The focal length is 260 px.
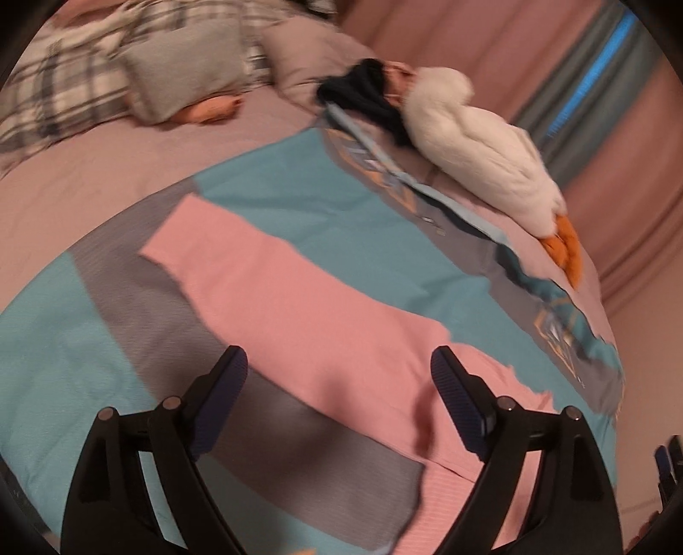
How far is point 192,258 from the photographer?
211 millimetres

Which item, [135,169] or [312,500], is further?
[135,169]

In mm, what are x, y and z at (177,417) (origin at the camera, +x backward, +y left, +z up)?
(-60, 50, -42)

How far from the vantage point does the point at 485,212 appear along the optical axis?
486 millimetres

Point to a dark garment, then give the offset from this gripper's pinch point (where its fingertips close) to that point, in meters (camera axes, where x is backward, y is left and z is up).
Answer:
(372, 94), offset (-0.317, -0.062, 0.421)

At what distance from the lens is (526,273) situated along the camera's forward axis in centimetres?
44.9

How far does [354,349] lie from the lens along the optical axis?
9.20 inches

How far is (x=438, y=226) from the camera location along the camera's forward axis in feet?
1.470

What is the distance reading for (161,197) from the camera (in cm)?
22.4

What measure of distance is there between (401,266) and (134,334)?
1.011 feet

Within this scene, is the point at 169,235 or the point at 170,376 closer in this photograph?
the point at 170,376

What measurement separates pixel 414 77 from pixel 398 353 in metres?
0.519

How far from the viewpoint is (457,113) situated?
0.394m

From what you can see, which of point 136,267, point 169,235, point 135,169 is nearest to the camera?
point 136,267

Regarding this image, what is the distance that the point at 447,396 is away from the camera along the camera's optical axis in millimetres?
90

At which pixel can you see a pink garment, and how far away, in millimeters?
[299,290], 245 millimeters

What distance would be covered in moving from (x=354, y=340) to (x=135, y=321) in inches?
7.62

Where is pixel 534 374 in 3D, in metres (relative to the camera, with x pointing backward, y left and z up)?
(-0.342, -0.331, -0.164)

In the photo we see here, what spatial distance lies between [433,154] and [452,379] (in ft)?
1.565
